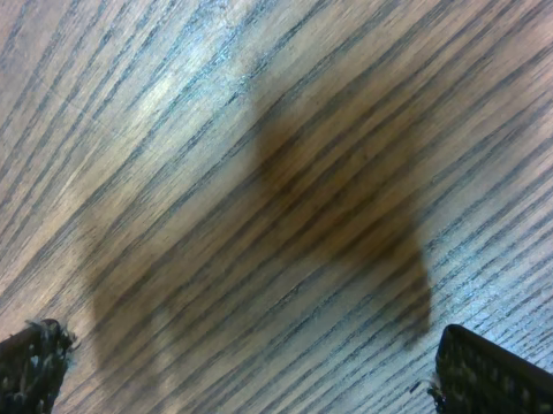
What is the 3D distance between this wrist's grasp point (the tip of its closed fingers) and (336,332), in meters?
0.025

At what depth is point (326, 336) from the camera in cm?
10.8

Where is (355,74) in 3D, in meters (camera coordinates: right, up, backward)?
(0.018, 0.031, -0.088)

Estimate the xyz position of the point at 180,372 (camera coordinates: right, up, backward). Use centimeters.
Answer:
(-3.0, -5.1, -11.5)

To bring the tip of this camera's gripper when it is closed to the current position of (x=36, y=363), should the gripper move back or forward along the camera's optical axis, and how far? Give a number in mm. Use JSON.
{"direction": "back", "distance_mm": 18}

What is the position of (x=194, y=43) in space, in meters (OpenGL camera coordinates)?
(-0.020, 0.039, -0.088)

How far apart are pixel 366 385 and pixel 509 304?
0.046 meters

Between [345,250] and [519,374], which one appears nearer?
[519,374]

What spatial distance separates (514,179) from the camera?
0.093 meters

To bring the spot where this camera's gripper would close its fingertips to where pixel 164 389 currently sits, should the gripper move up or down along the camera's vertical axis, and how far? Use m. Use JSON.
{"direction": "down", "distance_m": 0.024}

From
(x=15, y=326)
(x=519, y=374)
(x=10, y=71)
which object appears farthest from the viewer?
(x=15, y=326)

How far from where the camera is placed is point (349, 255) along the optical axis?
10.1cm

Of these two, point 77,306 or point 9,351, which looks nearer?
point 9,351

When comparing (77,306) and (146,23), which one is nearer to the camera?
(146,23)

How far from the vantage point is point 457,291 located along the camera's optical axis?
10.2 centimetres

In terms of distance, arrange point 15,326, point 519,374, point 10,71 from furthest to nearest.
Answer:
point 15,326, point 10,71, point 519,374

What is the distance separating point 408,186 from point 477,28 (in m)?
0.038

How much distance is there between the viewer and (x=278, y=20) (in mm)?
86

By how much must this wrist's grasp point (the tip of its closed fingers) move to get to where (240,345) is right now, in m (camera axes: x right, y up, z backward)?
(-0.006, -0.007, -0.016)

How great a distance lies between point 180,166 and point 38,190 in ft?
0.138

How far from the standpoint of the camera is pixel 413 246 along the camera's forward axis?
0.099 meters

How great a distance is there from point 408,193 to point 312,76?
38 millimetres

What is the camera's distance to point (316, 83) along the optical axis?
0.293 ft

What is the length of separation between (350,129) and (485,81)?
3.2 cm

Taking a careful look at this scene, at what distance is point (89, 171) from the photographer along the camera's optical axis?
0.098 m

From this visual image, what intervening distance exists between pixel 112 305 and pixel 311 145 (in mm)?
75

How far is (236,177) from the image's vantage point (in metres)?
0.097
